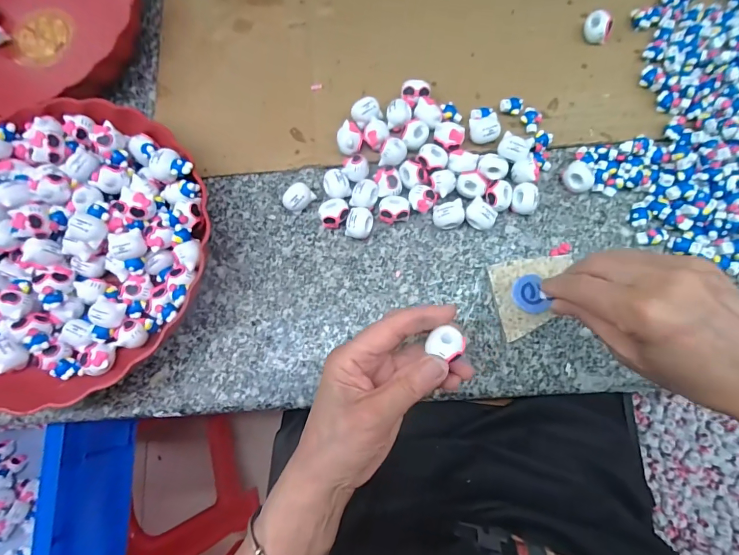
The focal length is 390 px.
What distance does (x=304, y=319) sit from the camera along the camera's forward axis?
0.328 meters

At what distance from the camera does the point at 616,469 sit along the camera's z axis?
1.196 ft

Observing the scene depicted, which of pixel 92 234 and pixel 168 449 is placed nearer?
pixel 92 234

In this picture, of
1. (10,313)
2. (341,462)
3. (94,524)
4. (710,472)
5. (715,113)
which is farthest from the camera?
(710,472)

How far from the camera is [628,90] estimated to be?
0.360 meters

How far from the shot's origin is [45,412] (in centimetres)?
31.8

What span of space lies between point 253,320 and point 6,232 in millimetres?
199

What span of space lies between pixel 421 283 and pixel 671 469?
0.924 meters

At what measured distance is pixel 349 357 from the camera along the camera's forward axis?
0.247 metres

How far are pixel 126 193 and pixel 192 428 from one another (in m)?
0.917

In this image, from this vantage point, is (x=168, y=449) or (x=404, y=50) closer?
(x=404, y=50)

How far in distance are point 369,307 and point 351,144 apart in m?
0.139

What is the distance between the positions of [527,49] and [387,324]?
1.007 feet

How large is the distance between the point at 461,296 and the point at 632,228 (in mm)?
158

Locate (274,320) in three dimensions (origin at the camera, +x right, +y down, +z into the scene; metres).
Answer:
(-0.080, 0.036, 0.329)

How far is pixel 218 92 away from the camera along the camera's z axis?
37.2 cm

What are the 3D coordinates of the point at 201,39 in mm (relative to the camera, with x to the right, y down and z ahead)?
(-165, -233, 386)

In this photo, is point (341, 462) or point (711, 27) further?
point (711, 27)

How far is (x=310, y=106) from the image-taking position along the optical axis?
14.58 inches

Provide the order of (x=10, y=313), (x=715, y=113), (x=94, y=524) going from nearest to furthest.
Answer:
1. (x=10, y=313)
2. (x=715, y=113)
3. (x=94, y=524)

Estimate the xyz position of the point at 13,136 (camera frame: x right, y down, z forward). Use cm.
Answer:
(-29.5, -11.6, 32.5)

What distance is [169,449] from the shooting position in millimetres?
1015

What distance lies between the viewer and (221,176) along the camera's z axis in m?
0.359
